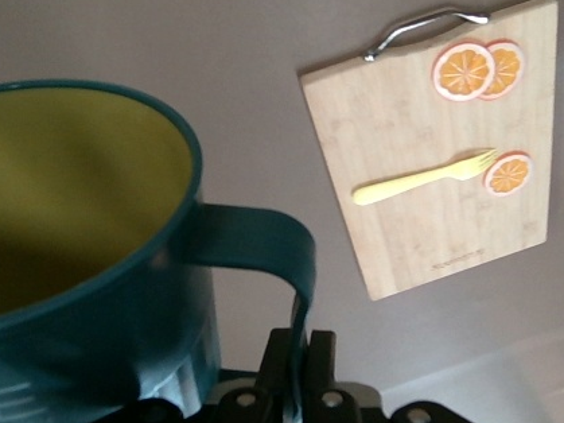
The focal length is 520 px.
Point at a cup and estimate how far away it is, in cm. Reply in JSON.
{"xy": [62, 237], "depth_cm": 16.6}
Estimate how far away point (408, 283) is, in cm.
66.2
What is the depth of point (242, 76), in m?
0.453
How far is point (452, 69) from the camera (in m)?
0.470
